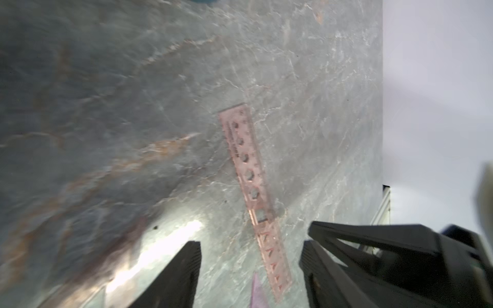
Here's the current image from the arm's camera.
Where is the brownish-red straight ruler vertically relative to where my hand is pointing, in the wrist camera image?
A: 0.046m up B: 0.046m down
A
Where does the brownish-red straight ruler sit, left or right, with respect to the gripper?
A: right B: left
B
Would moving the gripper 0.05m in its pointing direction leave it still before the brownish-red straight ruler?
A: No B: Yes
B
